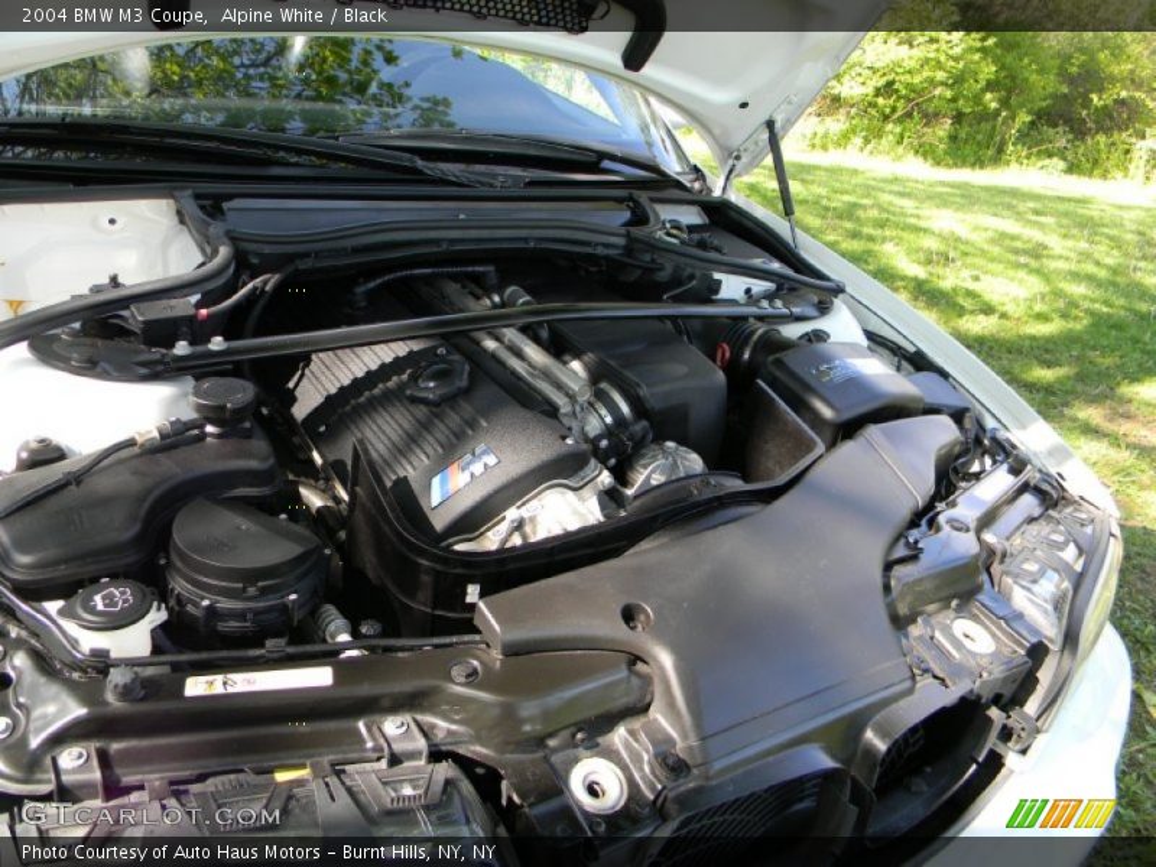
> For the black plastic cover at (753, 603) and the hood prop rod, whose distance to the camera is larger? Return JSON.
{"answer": "hood prop rod"}
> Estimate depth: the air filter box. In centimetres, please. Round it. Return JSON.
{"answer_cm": 206}
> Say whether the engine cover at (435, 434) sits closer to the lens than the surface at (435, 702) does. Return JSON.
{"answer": false}
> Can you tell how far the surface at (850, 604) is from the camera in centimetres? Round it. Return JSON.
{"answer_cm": 170}
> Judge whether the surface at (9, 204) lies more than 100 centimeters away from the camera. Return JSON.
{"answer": true}
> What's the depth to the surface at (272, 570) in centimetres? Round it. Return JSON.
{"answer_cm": 160}
